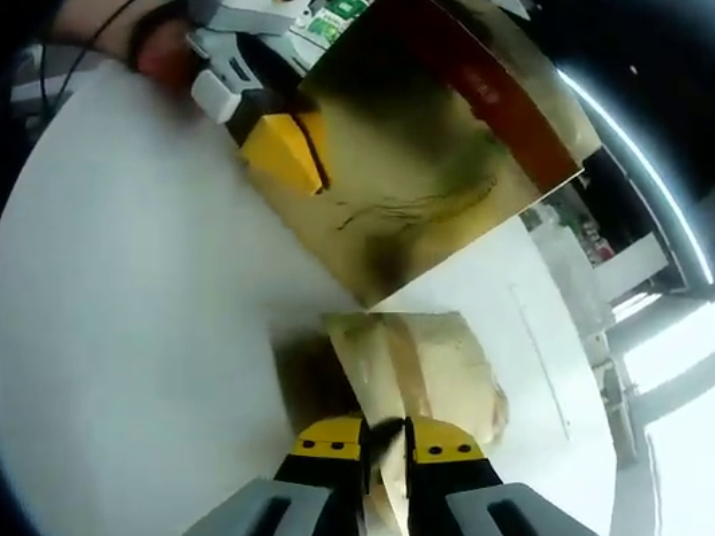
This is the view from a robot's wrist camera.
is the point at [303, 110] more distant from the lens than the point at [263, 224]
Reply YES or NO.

NO

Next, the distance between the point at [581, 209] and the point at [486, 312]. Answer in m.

5.925 m

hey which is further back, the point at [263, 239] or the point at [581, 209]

the point at [581, 209]

